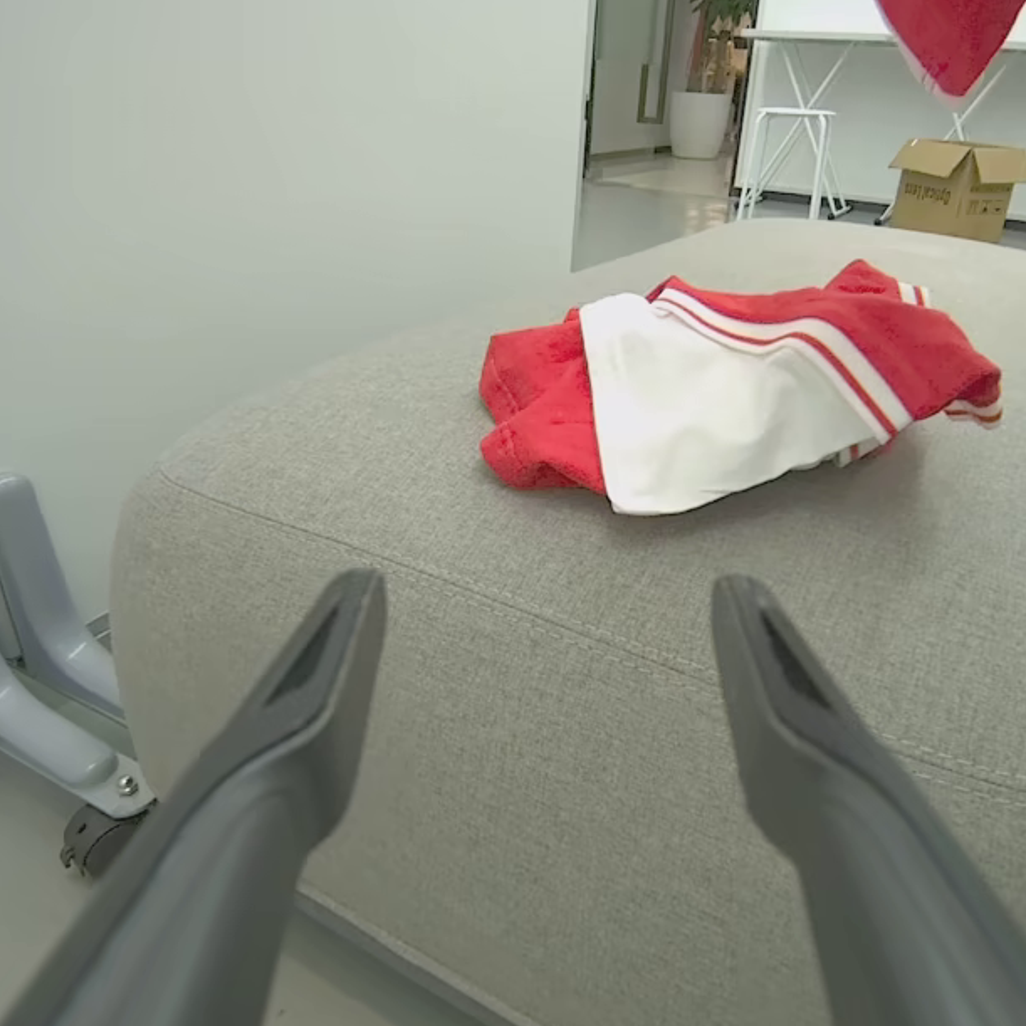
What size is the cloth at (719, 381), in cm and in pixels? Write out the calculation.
Real size ≈ 20.0 cm
Edges: (483, 449), (948, 317)
Size in pixels = √((948 - 483)² + (449 - 317)²) = 483 px
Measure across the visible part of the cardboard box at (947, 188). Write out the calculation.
Real size ≈ 37.0 cm
Edges: (898, 184), (1010, 194)
Size in pixels = √((1010 - 898)² + (194 - 184)²) = 112 px
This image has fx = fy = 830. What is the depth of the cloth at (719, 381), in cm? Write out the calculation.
Distance = focal length × real size / size in pixels = 830 × 20.0 / 483 = 34.4 cm
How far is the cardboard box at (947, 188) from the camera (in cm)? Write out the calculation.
Distance = focal length × real size / size in pixels = 830 × 37.0 / 112 = 274.2 cm
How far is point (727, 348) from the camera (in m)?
0.385
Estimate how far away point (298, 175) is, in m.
0.802
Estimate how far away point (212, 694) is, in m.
0.428
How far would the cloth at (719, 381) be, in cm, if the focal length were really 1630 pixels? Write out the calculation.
Distance = focal length × real size / size in pixels = 1630 × 20.0 / 483 = 67.5 cm
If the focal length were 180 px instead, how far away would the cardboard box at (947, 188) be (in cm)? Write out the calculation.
Distance = focal length × real size / size in pixels = 180 × 37.0 / 112 = 59.5 cm
